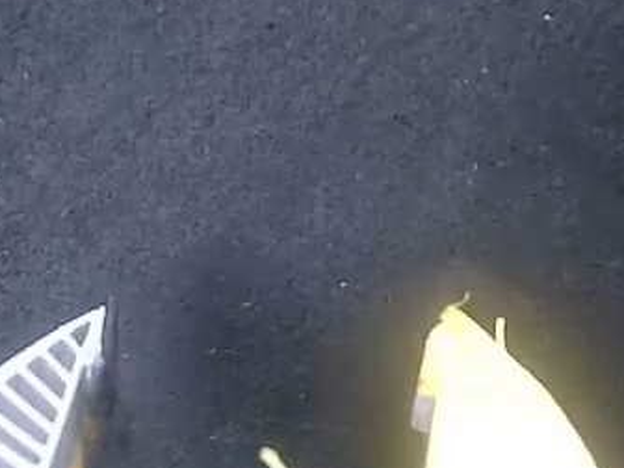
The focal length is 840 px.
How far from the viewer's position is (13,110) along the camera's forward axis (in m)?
0.14

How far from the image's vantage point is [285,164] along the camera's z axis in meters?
0.15

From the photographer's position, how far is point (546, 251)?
160 millimetres

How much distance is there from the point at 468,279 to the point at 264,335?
3.8 cm

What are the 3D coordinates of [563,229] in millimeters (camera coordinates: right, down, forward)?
(45, -1, 160)

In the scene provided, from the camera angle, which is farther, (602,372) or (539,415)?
(602,372)

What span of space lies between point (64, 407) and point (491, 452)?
5.1cm

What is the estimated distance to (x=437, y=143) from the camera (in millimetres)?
156

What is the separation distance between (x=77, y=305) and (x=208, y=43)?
0.05 m

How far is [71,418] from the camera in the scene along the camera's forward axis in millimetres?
101

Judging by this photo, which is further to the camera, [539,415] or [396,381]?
[396,381]

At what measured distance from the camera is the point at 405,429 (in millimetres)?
158

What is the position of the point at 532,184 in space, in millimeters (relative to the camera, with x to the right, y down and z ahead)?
(39, -9, 159)

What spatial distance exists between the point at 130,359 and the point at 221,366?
16mm

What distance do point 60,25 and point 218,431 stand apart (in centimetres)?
7.8

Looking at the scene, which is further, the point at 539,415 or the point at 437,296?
the point at 437,296

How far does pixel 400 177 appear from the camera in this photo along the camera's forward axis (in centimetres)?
15.5

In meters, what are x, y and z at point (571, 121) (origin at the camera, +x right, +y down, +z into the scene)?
(0.047, -0.020, 0.161)

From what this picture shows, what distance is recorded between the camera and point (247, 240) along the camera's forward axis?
151 millimetres

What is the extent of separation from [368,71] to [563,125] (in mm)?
37

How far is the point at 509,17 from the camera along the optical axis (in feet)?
0.52
